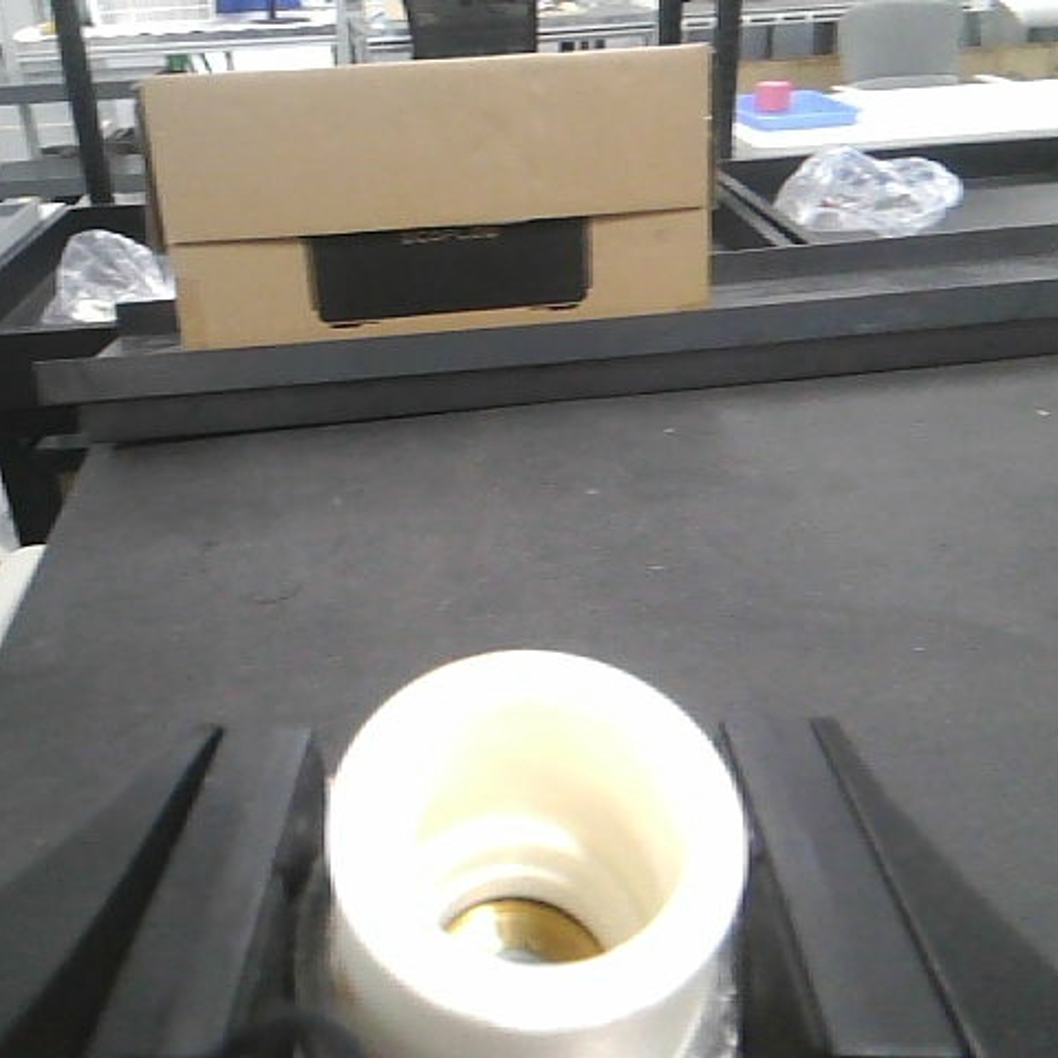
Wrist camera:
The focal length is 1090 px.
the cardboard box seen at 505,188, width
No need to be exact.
22 centimeters

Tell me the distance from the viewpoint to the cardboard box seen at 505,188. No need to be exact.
91 centimeters

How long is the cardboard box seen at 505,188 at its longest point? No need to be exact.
46 centimeters

